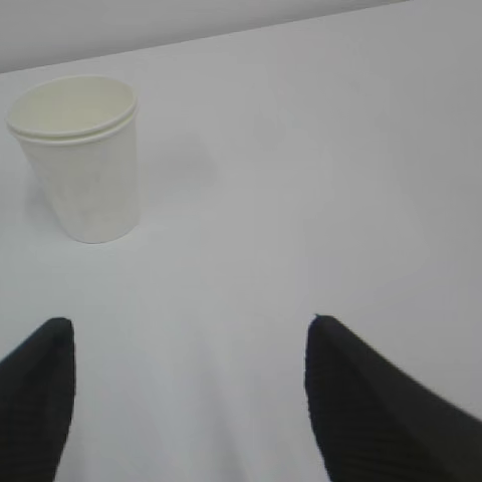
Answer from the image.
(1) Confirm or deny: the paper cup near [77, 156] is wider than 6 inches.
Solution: no
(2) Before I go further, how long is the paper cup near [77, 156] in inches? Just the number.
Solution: 4.0
